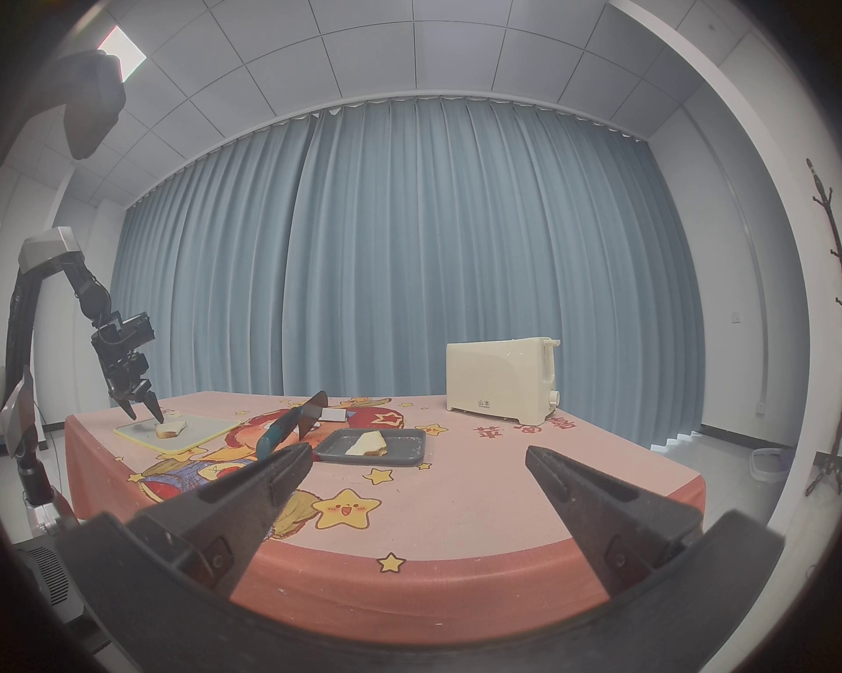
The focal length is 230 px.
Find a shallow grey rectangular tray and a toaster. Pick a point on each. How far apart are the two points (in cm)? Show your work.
Shallow grey rectangular tray: pixel (404, 445), depth ≈ 33.4 cm
Toaster: pixel (507, 379), depth ≈ 41.2 cm
Gap in the image plane ≈ 20.5 cm
Depth gap = 41.2 - 33.4 = 7.8 cm
Straight-line distance = sqrt(gap in the image plane^2 + depth gap^2) = sqrt(20.5^2 + 7.8^2) = 21.9 cm
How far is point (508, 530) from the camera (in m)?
0.15
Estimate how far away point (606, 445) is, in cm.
25.4
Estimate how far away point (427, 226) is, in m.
1.23
